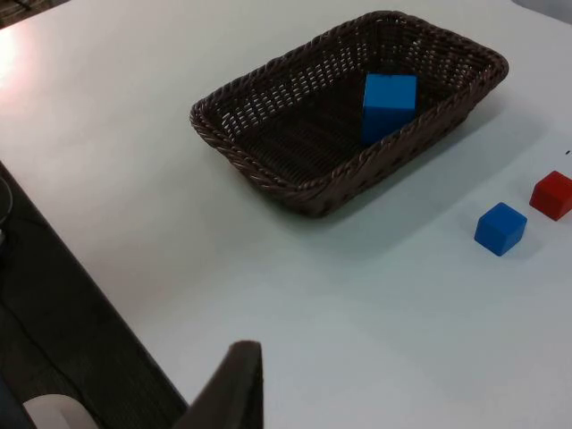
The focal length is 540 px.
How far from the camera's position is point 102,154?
615 mm

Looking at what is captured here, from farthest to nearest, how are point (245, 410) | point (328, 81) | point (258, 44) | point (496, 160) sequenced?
point (258, 44)
point (328, 81)
point (496, 160)
point (245, 410)

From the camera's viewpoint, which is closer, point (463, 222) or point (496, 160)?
point (463, 222)

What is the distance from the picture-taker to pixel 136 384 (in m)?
1.263

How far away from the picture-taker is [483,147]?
57.4cm

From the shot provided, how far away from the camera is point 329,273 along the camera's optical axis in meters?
0.482

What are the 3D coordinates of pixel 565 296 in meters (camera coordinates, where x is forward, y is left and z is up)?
(0.448, -0.228, -0.054)

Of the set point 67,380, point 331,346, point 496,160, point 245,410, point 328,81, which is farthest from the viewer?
point 67,380

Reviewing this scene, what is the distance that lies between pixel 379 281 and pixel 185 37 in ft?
1.602

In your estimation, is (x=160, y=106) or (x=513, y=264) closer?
(x=513, y=264)

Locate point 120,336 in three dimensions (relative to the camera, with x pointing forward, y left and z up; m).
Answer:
(1.355, 0.408, -0.264)

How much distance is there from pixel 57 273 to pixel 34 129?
0.941 meters

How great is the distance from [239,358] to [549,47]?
71.6 centimetres

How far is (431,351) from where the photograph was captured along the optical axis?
0.424 meters

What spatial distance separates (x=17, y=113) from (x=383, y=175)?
0.461 meters

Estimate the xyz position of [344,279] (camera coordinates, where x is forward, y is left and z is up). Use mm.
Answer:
(476, -52, -43)

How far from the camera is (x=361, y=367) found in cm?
42.0

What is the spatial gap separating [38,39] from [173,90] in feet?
0.868

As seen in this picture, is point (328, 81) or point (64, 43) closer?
point (328, 81)

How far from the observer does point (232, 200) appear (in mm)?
551

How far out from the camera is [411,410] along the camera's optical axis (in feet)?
1.295

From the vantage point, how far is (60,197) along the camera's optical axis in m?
0.574

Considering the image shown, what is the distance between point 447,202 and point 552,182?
0.302 ft
